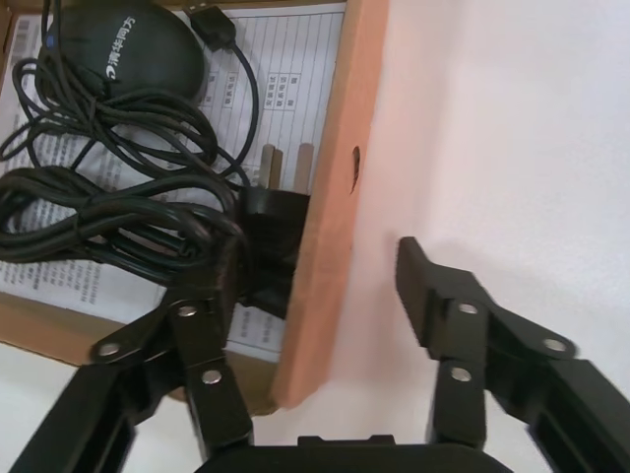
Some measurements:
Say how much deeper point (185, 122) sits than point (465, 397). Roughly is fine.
About 11 cm
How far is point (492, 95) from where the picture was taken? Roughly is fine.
About 17 cm
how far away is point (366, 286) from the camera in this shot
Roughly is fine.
About 18 cm
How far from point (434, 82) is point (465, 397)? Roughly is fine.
About 13 cm
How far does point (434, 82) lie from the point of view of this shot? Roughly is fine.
About 18 cm
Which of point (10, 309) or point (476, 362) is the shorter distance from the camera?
Point (476, 362)
